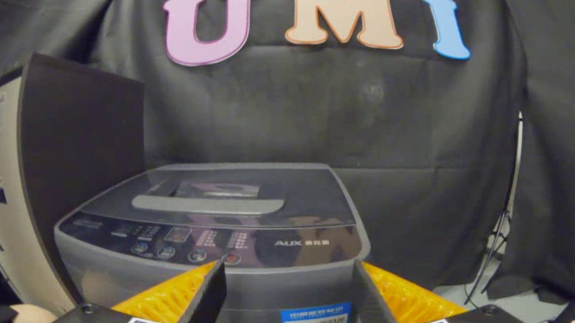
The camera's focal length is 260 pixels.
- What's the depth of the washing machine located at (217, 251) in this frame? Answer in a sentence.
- The washing machine located at (217, 251) lies at roughly 19.2 cm from the camera.
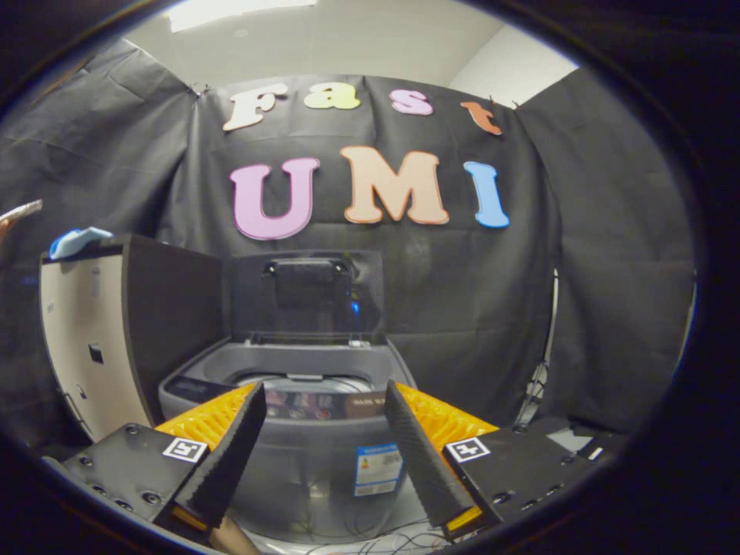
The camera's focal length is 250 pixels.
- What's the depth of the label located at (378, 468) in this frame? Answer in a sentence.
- The label located at (378, 468) lies at roughly 20.9 cm from the camera.
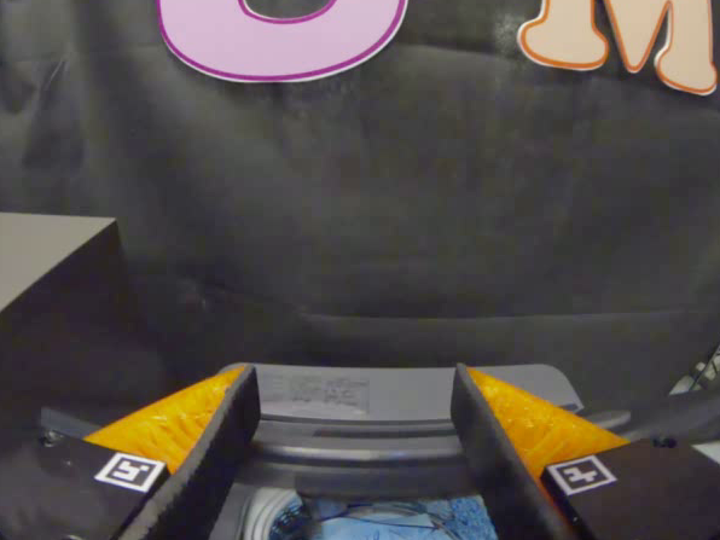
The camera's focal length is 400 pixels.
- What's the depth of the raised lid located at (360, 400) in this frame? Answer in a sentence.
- The raised lid located at (360, 400) lies at roughly 34.3 cm from the camera.
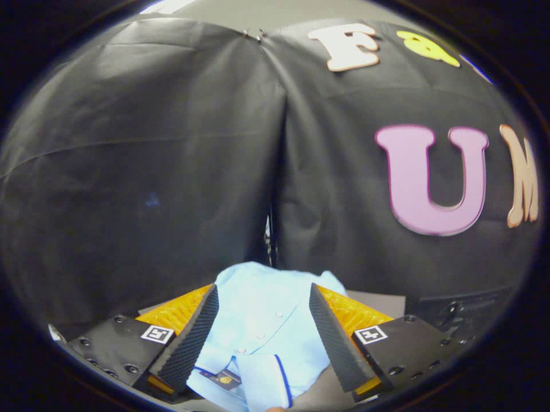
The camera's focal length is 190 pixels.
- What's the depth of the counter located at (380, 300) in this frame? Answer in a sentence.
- The counter located at (380, 300) lies at roughly 24.3 cm from the camera.
